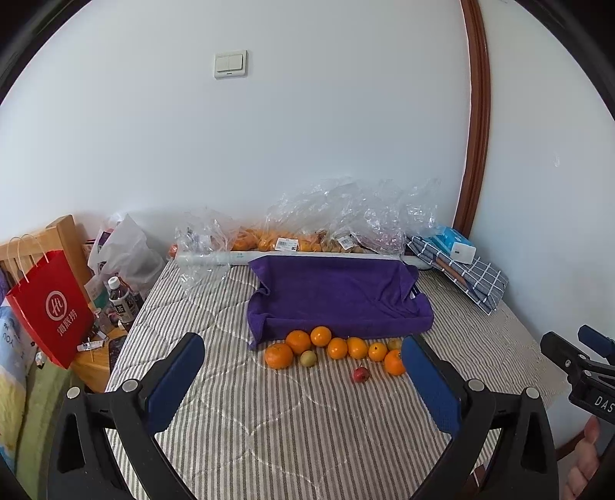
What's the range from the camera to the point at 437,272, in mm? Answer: 591
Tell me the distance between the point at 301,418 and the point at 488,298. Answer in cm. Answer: 48.9
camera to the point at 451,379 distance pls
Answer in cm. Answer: 6.9
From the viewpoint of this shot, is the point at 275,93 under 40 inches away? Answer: Yes.
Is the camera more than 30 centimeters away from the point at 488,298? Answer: Yes.
